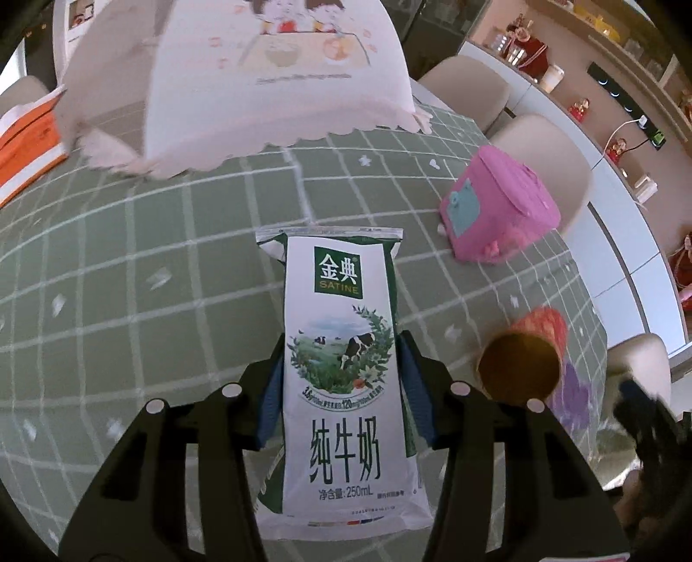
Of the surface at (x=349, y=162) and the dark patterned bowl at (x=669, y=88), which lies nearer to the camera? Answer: I can't find the dark patterned bowl in this picture.
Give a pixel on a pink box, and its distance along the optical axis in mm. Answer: (x=498, y=207), 169 mm
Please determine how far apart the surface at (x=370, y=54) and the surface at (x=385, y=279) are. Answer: In the real scene, the surface at (x=370, y=54) and the surface at (x=385, y=279) are separated by 308 mm, point to point.
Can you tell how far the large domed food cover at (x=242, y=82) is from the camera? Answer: The large domed food cover at (x=242, y=82) lies at roughly 191 mm from the camera.
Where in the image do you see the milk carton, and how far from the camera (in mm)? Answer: (x=346, y=367), 103 mm
